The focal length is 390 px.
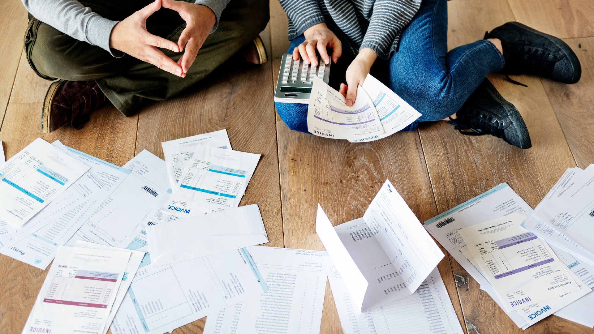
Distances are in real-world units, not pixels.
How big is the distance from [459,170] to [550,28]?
0.72m

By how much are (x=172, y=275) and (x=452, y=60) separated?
0.89 meters

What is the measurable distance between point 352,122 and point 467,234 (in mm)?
385

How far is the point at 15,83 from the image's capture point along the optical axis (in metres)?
1.31

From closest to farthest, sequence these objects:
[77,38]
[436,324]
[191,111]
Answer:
[436,324] → [77,38] → [191,111]

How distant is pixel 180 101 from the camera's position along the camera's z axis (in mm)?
1243

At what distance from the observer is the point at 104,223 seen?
0.99 meters

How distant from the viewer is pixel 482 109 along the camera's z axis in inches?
42.3

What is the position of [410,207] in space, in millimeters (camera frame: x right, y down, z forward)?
(286, 101, 992)

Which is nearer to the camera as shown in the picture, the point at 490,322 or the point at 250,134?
the point at 490,322

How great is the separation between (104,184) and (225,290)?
46 centimetres

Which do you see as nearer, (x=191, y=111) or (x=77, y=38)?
(x=77, y=38)

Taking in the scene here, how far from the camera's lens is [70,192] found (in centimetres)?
105

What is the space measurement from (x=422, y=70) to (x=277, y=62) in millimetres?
512

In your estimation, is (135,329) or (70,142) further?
(70,142)

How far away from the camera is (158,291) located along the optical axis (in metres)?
0.88

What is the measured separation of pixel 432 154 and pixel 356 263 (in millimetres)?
406

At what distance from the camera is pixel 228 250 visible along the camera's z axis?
0.93 meters

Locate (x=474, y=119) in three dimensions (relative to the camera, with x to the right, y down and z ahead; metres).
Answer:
(0.49, -0.13, 1.09)

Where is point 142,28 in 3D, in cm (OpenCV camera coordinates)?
(-37, -33, 94)

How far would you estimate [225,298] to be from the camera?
87cm

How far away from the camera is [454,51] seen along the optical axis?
3.54 feet

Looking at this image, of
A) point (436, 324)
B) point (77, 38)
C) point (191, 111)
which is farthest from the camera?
point (191, 111)
